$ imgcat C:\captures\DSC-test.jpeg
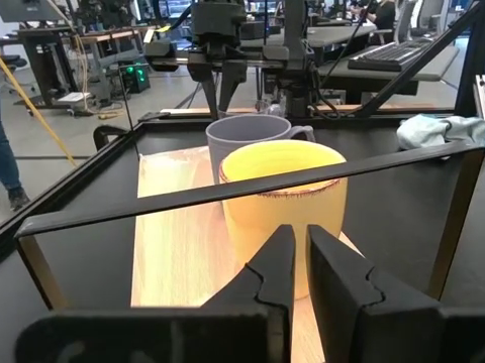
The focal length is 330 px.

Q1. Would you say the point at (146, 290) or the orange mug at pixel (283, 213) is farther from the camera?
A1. The point at (146, 290).

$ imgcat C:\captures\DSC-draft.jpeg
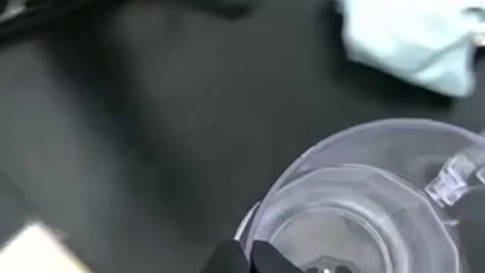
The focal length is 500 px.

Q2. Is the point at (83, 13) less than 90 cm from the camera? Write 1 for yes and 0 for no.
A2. 1

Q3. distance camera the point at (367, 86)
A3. 39.4 cm.

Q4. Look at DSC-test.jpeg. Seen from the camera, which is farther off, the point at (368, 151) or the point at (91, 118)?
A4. The point at (91, 118).

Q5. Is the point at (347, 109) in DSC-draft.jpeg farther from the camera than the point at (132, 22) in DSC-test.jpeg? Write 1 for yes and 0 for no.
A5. 0

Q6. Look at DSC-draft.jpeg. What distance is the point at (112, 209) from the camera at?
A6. 33.7 cm.

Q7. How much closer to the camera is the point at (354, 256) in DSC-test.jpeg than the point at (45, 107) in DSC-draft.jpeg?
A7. 29.5 cm.

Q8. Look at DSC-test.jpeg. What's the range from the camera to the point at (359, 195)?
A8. 45.7 cm.

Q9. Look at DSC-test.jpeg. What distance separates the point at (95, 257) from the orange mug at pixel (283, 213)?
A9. 28.8 cm.

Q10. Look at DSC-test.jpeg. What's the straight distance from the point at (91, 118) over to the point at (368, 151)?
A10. 396.9 cm.

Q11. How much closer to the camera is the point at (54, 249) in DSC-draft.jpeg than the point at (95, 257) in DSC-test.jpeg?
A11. 11.7 cm.

